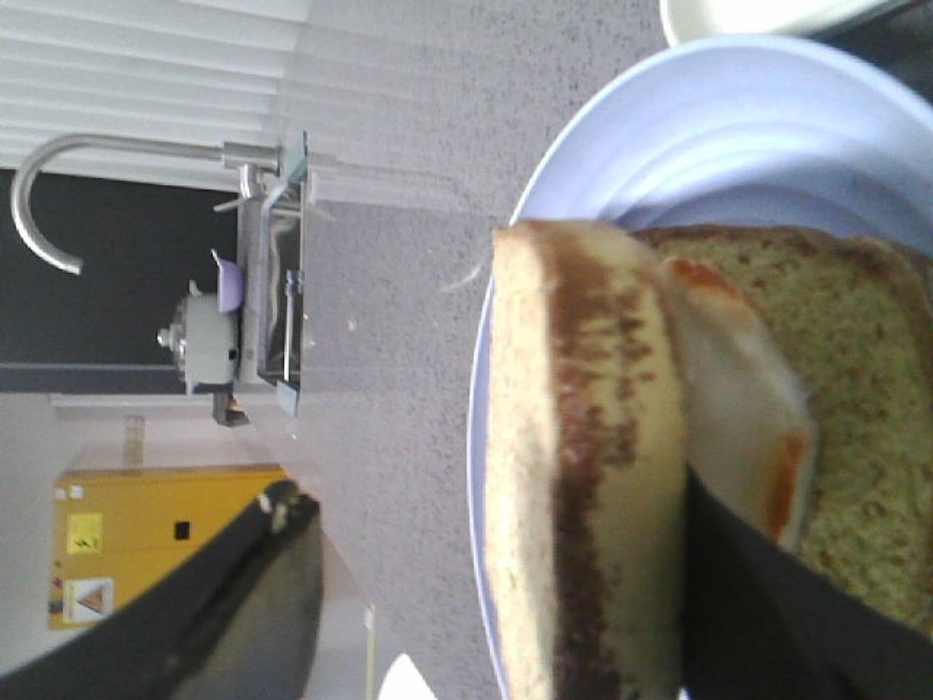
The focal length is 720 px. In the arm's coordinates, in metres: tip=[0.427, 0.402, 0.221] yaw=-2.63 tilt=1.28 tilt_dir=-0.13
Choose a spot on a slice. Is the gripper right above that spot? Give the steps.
Slice: at (585, 452)
Going straight down, the gripper lands at: (521, 529)
Gap right in the image ~ 0.026 m
Gap up in the image ~ 0.009 m
Image right, in the arm's axes = (cos(yaw), sin(yaw)) = (cos(-2.63), sin(-2.63)) = (-0.872, -0.490)
Image up, in the arm's axes = (-sin(yaw), cos(yaw)) = (0.490, -0.872)
Move = gap right * image right + gap up * image up = 0.026 * (-0.872, -0.490) + 0.009 * (0.490, -0.872) = (-0.018, -0.021) m
Goal = tip + move = (0.427, 0.402) + (-0.018, -0.021) = (0.409, 0.381) m
Distance to move = sqrt((-0.018)**2 + (-0.021)**2) = 0.028 m
Lined up (within 0.02 m)? 0.028 >= 0.02, so no
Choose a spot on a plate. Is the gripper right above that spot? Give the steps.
Plate: at (763, 130)
Going straight down, the gripper lands at: (521, 529)
Gap right in the image ~ -0.008 m (as if seen from straight overhead; perspective puts the point's pixel right of the landing spot)
Gap up in the image ~ 0.089 m
Image right, in the arm's axes = (cos(yaw), sin(yaw)) = (cos(-2.63), sin(-2.63)) = (-0.872, -0.490)
Image up, in the arm's axes = (-sin(yaw), cos(yaw)) = (0.490, -0.872)
Move = gap right * image right + gap up * image up = -0.008 * (-0.872, -0.490) + 0.089 * (0.490, -0.872) = (0.051, -0.074) m
Goal = tip + move = (0.427, 0.402) + (0.051, -0.074) = (0.478, 0.328) m
Distance to move = sqrt(0.051**2 + (-0.074)**2) = 0.090 m
Lined up (within 0.02 m)? 0.090 >= 0.02, so no
